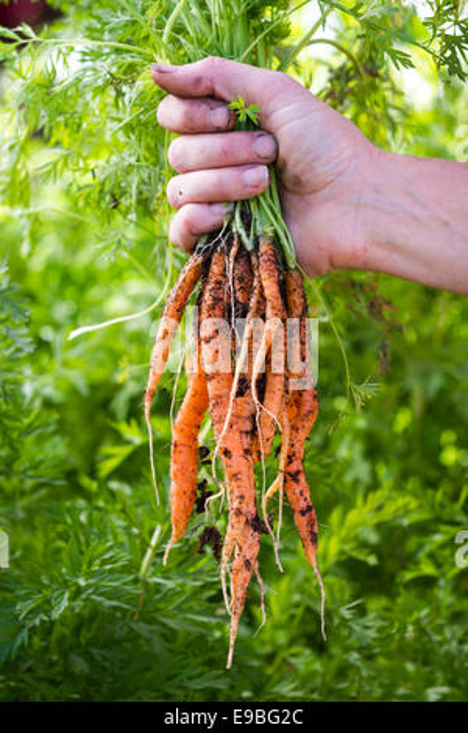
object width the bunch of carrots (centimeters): 8.6
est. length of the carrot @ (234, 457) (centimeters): 20.9
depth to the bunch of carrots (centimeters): 55.1
